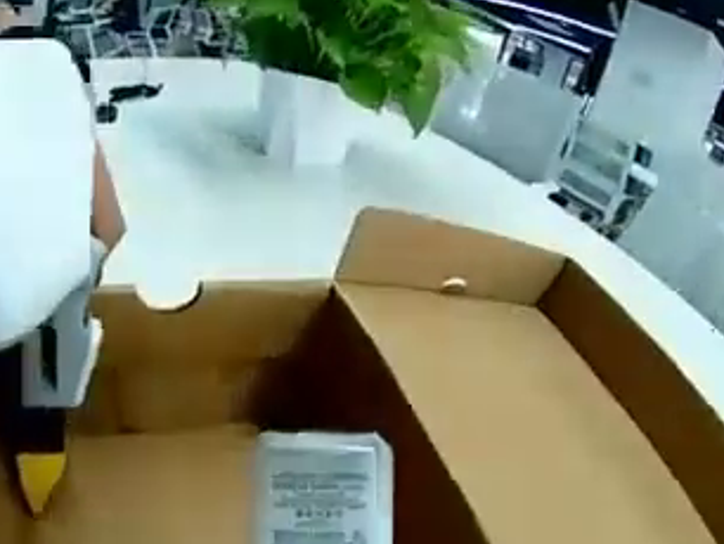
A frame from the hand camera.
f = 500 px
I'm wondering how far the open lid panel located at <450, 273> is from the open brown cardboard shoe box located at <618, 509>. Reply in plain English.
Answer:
Looks like 15.0 centimetres.
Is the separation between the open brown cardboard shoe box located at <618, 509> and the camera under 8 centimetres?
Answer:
no
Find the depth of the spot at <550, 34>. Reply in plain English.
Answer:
Depth: 429.6 centimetres.
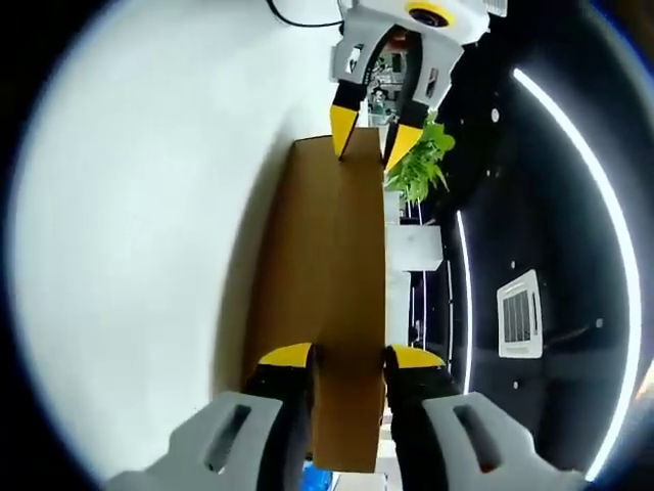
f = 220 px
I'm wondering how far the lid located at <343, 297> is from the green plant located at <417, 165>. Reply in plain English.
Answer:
Looks like 64.7 centimetres.
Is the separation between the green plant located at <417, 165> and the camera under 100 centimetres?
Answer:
yes
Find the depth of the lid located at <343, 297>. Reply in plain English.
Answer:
Depth: 12.7 centimetres.
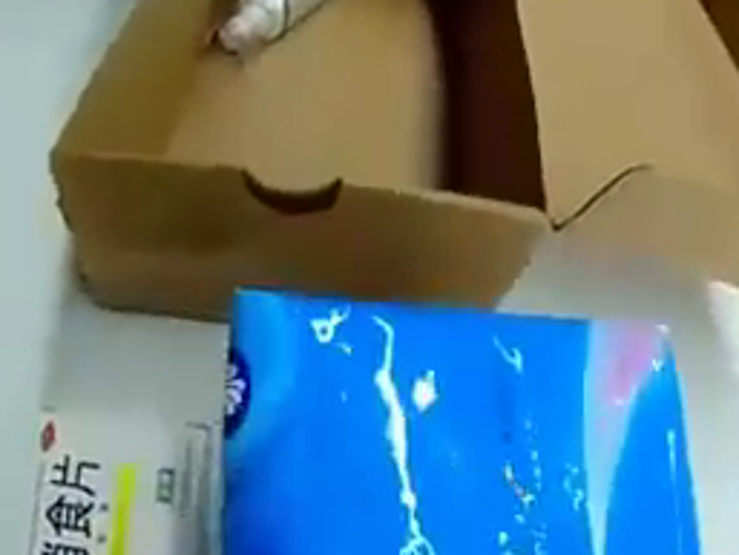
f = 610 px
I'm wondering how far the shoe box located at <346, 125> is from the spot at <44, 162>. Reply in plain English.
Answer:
Looks like 16.0 centimetres.
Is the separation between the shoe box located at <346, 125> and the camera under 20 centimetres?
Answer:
no
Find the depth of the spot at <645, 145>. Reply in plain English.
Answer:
Depth: 22.0 centimetres.
